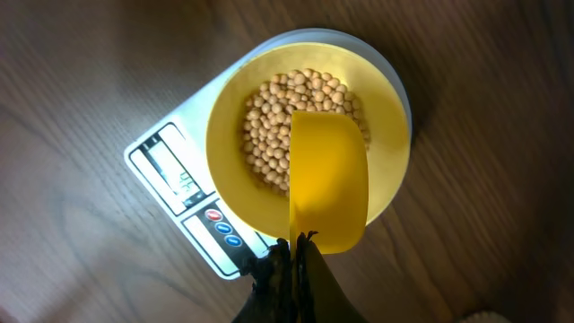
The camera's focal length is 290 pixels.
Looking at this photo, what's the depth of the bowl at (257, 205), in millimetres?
198 mm
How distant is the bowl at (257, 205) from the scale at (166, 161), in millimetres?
96 mm
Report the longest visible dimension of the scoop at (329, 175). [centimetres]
6 cm
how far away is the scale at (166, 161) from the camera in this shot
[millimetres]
242 mm
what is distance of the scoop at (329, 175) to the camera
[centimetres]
12 cm
